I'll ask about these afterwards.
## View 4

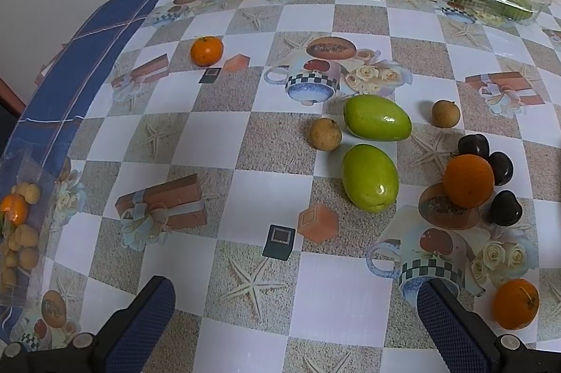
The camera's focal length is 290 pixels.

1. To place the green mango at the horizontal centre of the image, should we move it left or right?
left
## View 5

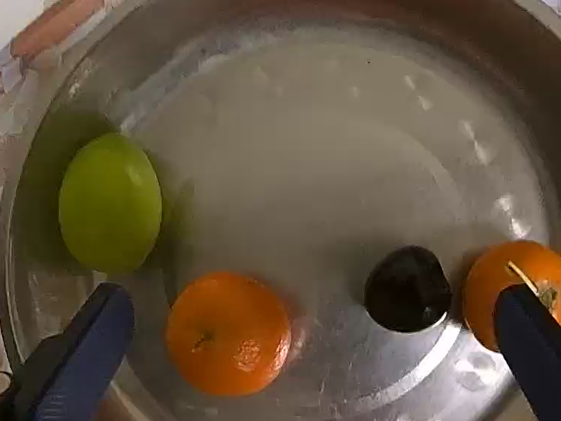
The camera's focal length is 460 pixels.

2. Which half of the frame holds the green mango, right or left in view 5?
left
